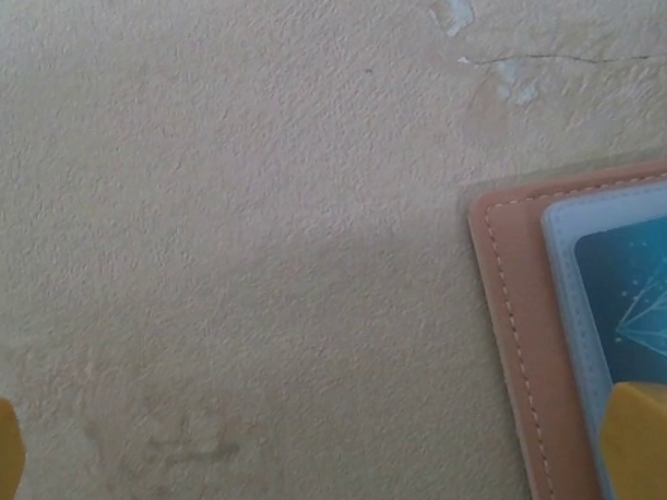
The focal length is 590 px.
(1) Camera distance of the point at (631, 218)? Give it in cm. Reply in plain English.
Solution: Seen from the camera, the point at (631, 218) lies at a depth of 11.4 cm.
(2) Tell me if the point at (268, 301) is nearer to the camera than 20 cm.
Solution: Yes.
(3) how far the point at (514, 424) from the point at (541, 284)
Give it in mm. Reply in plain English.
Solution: The point at (514, 424) and the point at (541, 284) sit about 28 mm from each other.
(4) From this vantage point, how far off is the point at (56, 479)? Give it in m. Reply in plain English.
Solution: The point at (56, 479) appears at a camera distance of 0.118 m.
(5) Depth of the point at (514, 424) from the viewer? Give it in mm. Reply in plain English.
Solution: Measured from the camera, the point at (514, 424) is 120 mm away.
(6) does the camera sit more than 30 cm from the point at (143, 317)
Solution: No.
